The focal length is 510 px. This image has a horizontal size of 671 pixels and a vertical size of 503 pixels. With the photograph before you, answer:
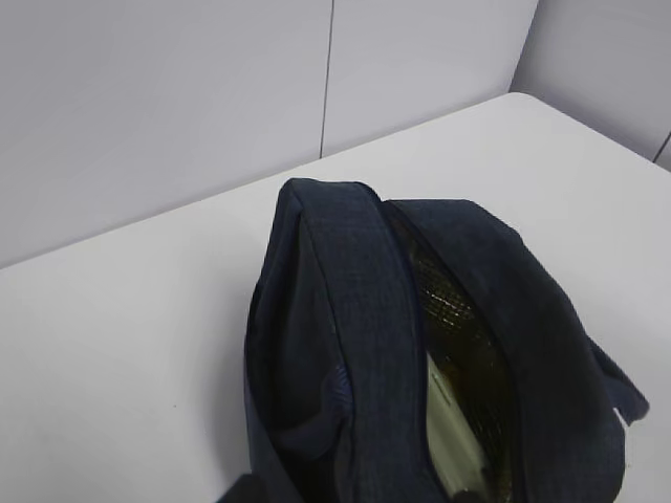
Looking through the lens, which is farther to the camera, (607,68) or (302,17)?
(607,68)

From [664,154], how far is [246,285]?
550 mm

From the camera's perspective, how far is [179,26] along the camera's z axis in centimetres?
41.6

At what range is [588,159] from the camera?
0.601 metres

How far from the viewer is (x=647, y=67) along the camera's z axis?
2.043ft

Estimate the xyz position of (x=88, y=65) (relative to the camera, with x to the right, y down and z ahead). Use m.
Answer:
(-0.186, -0.128, 0.393)

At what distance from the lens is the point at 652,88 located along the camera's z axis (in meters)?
0.627

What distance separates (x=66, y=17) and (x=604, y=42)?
60.4 cm

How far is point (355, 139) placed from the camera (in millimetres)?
627

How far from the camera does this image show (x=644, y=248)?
0.513 m

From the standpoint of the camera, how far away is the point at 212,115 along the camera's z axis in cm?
48.5

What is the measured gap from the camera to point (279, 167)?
577 mm

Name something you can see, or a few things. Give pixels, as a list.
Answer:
- bag [346, 346]

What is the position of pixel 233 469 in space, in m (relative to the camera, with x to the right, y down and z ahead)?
(-0.069, 0.160, 0.352)

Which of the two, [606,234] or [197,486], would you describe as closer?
[197,486]

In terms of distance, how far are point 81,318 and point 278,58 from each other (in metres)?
0.287

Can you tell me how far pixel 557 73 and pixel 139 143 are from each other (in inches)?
22.23
